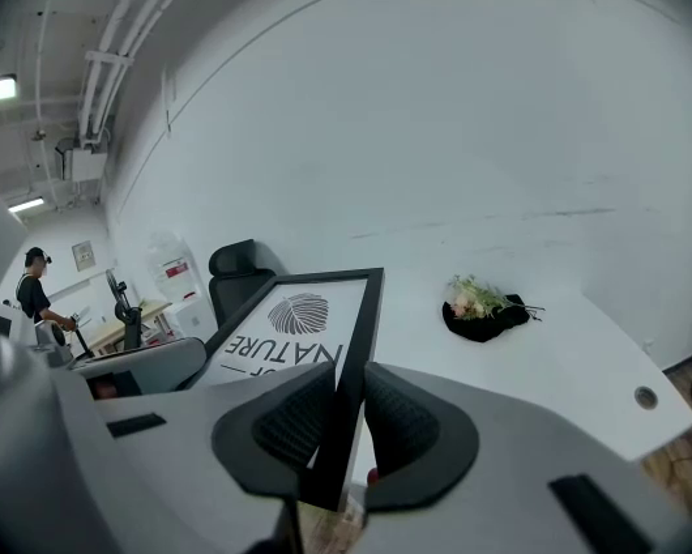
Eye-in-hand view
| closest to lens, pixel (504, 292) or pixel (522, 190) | pixel (522, 190) |
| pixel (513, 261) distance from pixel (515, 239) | 7.9 cm |
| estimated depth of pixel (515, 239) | 53.8 cm |
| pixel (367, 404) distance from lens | 10.3 cm |
